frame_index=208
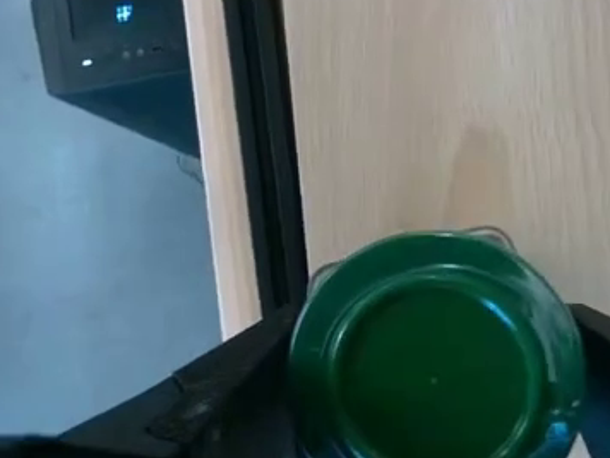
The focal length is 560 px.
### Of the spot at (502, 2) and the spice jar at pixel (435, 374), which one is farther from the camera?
spot at (502, 2)

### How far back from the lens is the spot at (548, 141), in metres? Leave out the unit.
0.173

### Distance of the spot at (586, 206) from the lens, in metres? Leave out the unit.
0.169

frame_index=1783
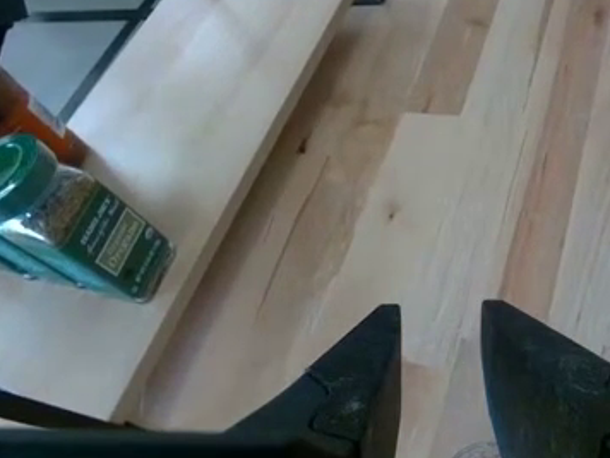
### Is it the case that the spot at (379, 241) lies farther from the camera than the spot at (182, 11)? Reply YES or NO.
NO

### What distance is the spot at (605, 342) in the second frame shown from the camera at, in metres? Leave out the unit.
0.268

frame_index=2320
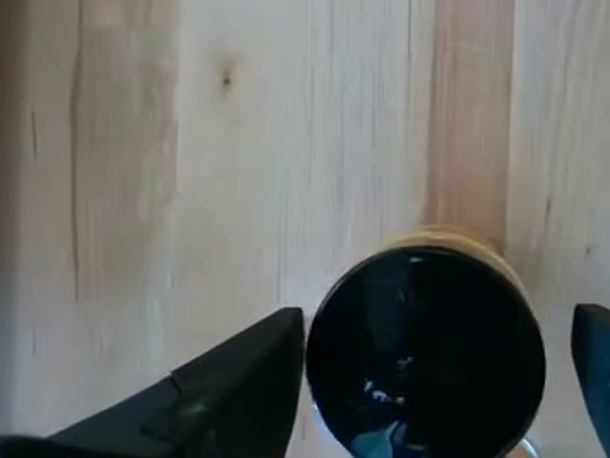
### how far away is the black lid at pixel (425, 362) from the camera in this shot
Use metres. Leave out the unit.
0.110

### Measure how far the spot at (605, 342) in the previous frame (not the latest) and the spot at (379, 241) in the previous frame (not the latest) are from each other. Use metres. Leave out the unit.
0.148

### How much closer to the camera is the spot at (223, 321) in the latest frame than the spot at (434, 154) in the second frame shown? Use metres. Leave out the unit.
0.144

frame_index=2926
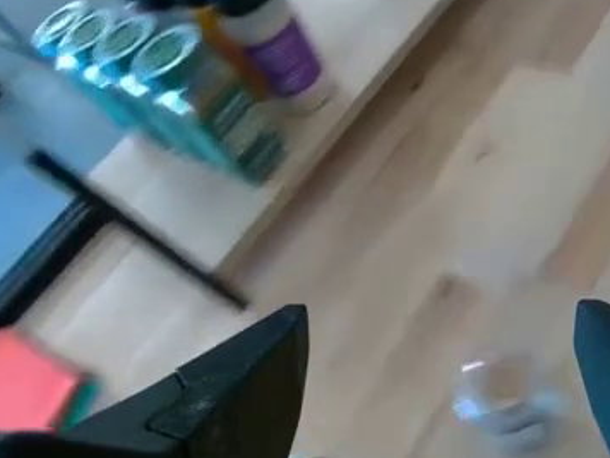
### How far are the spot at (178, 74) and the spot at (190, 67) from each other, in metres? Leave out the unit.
0.008

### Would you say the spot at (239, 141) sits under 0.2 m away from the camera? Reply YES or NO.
NO

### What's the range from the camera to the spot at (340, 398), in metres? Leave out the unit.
0.333

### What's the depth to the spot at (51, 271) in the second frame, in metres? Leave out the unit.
0.347

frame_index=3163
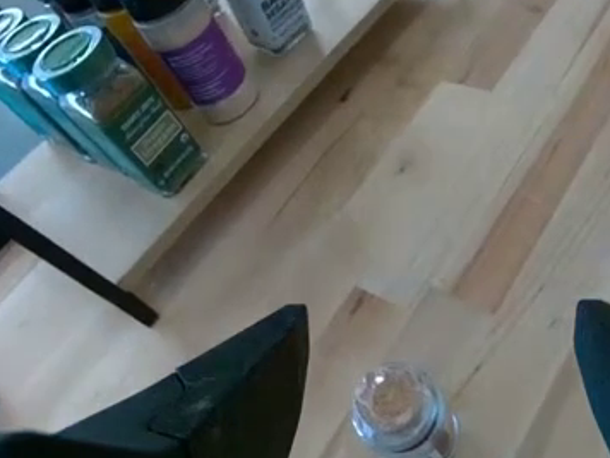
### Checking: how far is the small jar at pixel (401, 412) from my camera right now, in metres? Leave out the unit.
0.231

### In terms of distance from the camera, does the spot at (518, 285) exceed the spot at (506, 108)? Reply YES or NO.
NO

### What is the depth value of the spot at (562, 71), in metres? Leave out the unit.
0.381

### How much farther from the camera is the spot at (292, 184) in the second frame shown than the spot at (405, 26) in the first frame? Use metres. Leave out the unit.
0.230

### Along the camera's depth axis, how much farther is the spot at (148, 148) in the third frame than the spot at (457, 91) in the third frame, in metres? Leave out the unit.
0.036

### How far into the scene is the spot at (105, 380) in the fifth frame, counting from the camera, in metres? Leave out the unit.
0.385

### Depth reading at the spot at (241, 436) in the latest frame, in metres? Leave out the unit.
0.074

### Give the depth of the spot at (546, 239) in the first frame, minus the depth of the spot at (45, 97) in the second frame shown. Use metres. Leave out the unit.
-2.238

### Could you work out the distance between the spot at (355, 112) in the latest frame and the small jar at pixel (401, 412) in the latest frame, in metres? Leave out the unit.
0.271

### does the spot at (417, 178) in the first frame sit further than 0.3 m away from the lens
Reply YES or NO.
NO

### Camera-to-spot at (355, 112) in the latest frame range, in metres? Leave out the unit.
0.442

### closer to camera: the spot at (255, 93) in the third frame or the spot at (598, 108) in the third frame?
spot at (598, 108) in the third frame

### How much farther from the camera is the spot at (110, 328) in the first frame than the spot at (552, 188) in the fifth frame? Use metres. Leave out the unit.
0.805

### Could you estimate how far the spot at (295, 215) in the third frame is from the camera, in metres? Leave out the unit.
0.221

